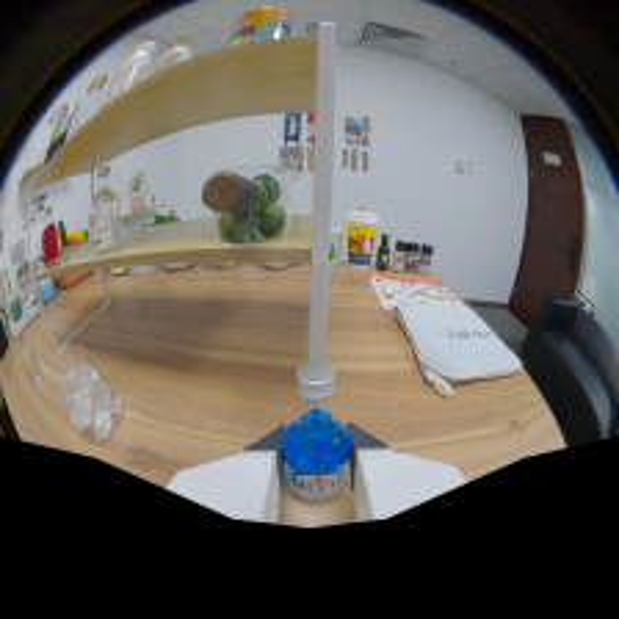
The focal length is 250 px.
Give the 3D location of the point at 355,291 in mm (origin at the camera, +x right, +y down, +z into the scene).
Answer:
(94, -41, 495)

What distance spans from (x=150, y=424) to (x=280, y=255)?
214 mm

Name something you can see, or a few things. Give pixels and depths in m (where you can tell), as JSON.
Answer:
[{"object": "white cloth", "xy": [454, 341], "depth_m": 0.305}, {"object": "wooden table", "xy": [250, 346], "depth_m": 0.319}, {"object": "blue bottle", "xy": [316, 457], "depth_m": 0.094}, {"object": "shelf", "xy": [181, 84]}]

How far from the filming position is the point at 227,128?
148.3 centimetres

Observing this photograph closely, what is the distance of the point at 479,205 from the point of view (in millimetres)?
1685

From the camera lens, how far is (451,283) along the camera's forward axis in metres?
2.083

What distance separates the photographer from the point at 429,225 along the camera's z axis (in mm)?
1834

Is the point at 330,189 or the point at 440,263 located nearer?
the point at 330,189

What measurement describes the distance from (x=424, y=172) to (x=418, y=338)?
6.402 feet

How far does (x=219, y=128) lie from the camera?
1476 mm

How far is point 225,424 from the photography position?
206 mm

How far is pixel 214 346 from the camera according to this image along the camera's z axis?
315 mm

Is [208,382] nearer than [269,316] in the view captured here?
Yes

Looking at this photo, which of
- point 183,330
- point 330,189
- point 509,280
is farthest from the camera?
point 509,280

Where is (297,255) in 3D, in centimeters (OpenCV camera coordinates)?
(-0.8, -3.7, 15.6)

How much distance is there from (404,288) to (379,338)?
0.736 ft

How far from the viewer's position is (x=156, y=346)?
303 millimetres

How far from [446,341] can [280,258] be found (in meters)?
0.270
